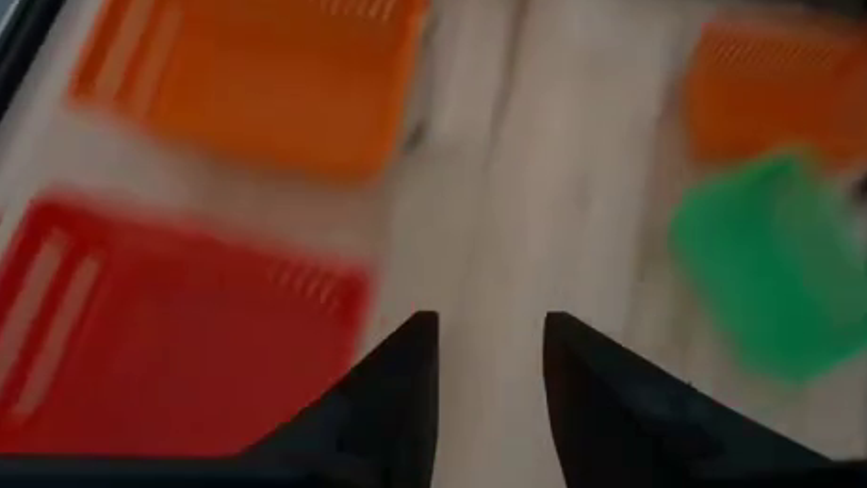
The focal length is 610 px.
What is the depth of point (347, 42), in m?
0.35
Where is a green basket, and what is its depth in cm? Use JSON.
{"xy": [807, 306], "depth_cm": 49.1}
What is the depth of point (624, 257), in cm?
49.2
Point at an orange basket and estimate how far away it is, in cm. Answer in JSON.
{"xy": [249, 53], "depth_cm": 34.2}
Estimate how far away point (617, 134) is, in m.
0.53
